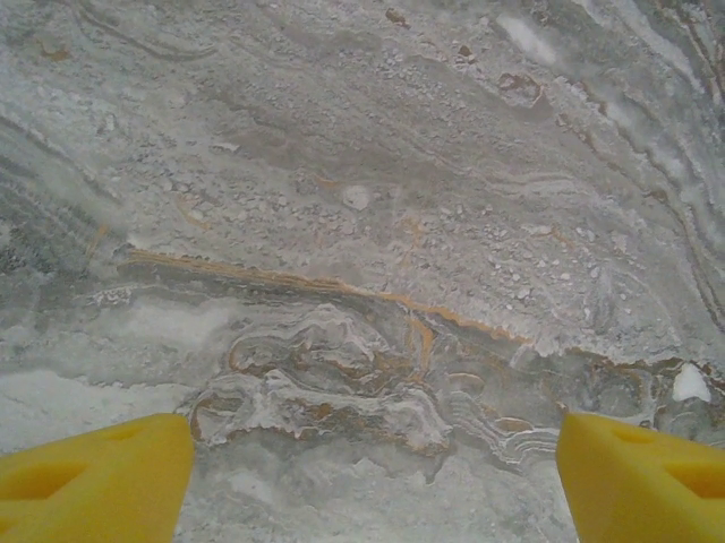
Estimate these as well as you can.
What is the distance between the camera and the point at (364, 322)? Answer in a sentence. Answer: I'd estimate 17.6 cm.
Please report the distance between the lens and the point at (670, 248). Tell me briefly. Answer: Approximately 21.3 cm.
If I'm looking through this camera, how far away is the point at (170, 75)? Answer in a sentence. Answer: It's roughly 16.8 cm from the lens.
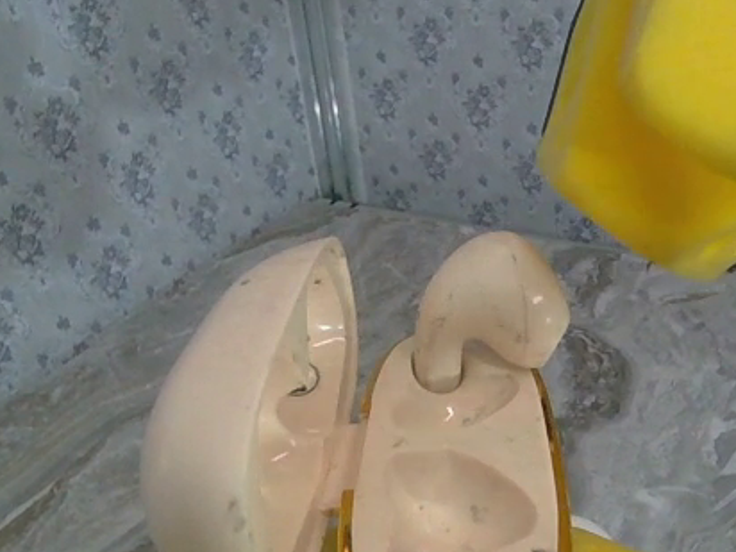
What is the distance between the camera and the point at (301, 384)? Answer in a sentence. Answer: I'd estimate 7.5 cm.
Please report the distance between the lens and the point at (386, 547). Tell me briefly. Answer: Approximately 6.5 cm.
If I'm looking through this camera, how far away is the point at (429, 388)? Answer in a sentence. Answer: It's roughly 8.0 cm from the lens.
